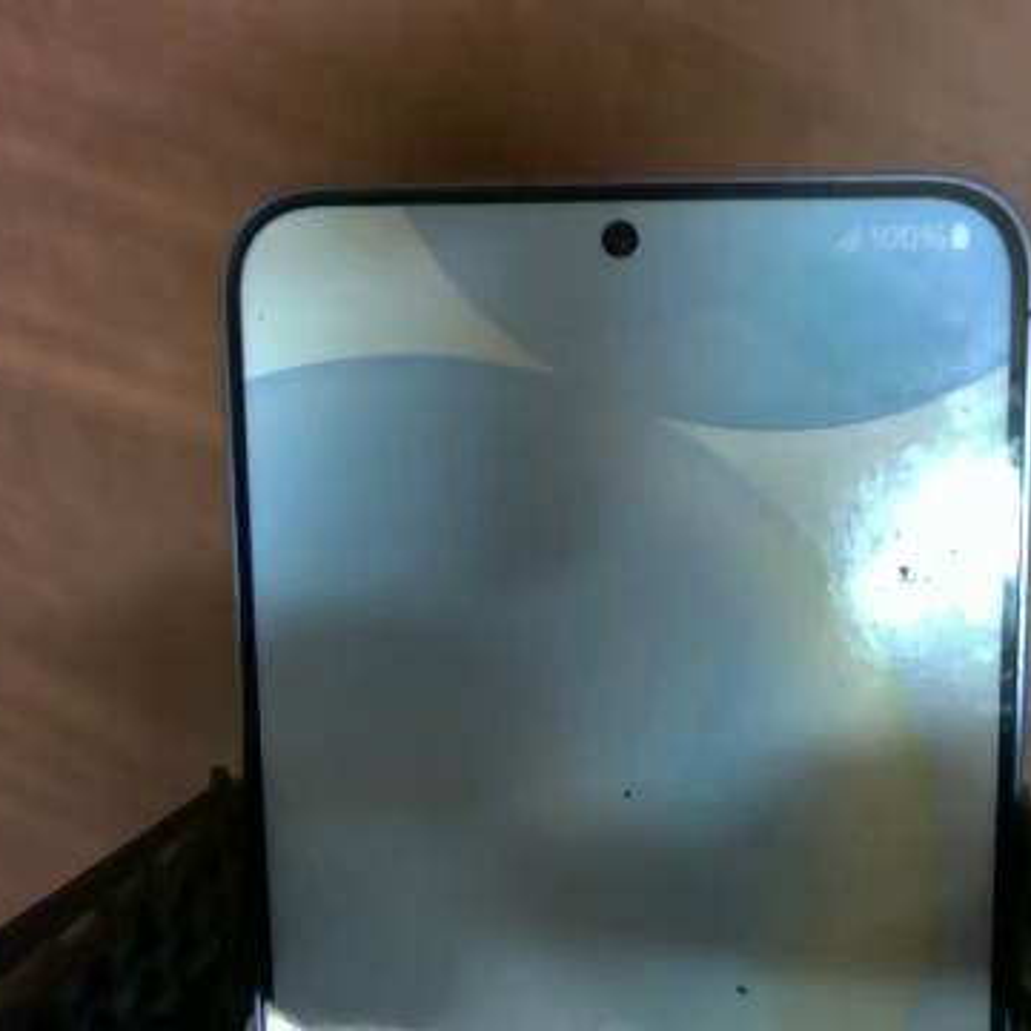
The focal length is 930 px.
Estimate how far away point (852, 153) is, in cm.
9.3
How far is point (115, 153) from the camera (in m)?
0.097
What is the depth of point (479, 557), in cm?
8.2
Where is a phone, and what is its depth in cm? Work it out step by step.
Position in the image: (634, 410)
Edge pixels: (239, 604), (1023, 604)
Span in pixels = 1023 - 239 = 784 px
Physical span ~ 7.0 cm
Distance = focal length * physical span / span in pixels = 930 * 7.0 / 784 = 8.3 cm
